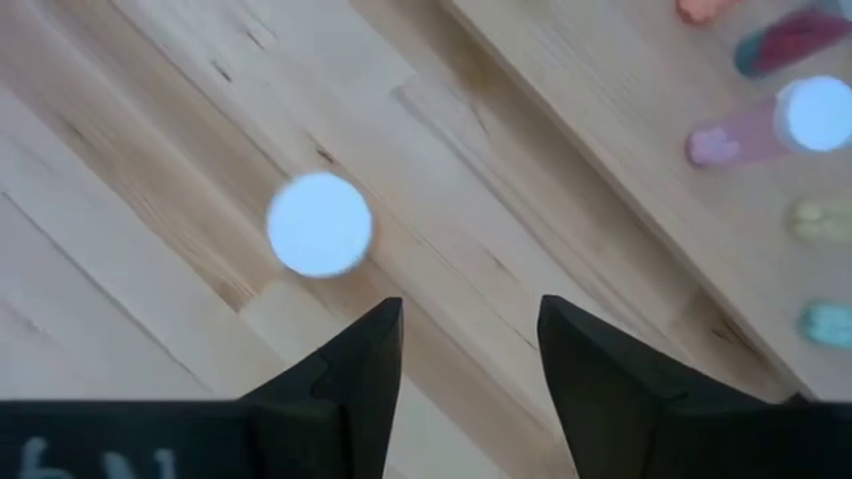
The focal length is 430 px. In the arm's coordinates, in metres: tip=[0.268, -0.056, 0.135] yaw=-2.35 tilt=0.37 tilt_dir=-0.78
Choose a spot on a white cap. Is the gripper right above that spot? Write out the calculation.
White cap: pixel (317, 213)
Spot straight below the gripper: (451, 276)
Gap right in the image ≈ -0.061 m
Gap up in the image ≈ 0.033 m
Image right, in the arm's axes = (cos(yaw), sin(yaw)) = (cos(-2.35), sin(-2.35)) = (-0.703, -0.711)
Image up, in the arm's axes = (-sin(yaw), cos(yaw)) = (0.711, -0.703)
Move = gap right × image right + gap up × image up = -0.061 × (-0.703, -0.711) + 0.033 × (0.711, -0.703) = (0.066, 0.020) m
New position = tip + move = (0.268, -0.056) + (0.066, 0.020) = (0.334, -0.036) m
Distance to move = √(0.066² + 0.020²) = 0.069 m
Lined up (within 0.02 m)? 0.069 ≥ 0.02, so no
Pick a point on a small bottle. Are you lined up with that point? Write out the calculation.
Small bottle: pixel (796, 121)
Spot straight below the gripper: (451, 276)
Gap right in the image ≈ 0.119 m
Gap up in the image ≈ 0.063 m
Image right, in the arm's axes = (cos(yaw), sin(yaw)) = (cos(-2.35), sin(-2.35)) = (-0.703, -0.711)
Image up, in the arm's axes = (-sin(yaw), cos(yaw)) = (0.711, -0.703)
Move = gap right × image right + gap up × image up = 0.119 × (-0.703, -0.711) + 0.063 × (0.711, -0.703) = (-0.039, -0.129) m
New position = tip + move = (0.268, -0.056) + (-0.039, -0.129) = (0.229, -0.185) m
Distance to move = √((-0.039)² + (-0.129)²) = 0.135 m
Lined up (within 0.02 m)? 0.135 ≥ 0.02, so no
